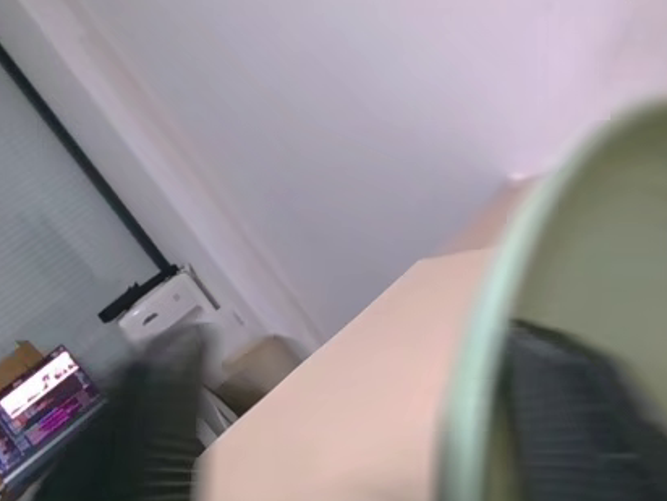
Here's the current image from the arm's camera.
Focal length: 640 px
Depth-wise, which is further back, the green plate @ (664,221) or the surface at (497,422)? green plate @ (664,221)
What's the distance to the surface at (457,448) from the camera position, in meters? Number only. 0.090
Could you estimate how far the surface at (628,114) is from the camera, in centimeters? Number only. 12.9
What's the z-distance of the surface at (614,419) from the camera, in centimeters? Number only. 7.3
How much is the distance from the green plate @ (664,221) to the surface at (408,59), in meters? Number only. 0.879
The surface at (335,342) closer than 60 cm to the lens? No
